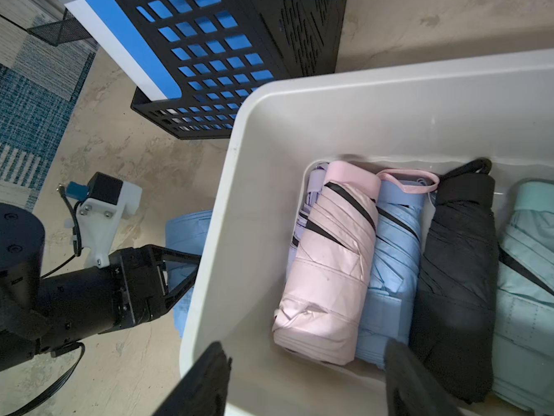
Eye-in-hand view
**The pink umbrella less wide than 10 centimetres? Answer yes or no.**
yes

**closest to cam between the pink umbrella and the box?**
The box is nearer the lens.

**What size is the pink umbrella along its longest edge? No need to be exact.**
That's around 15 centimetres.

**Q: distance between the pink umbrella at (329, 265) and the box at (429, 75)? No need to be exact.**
The distance is about 14 centimetres.

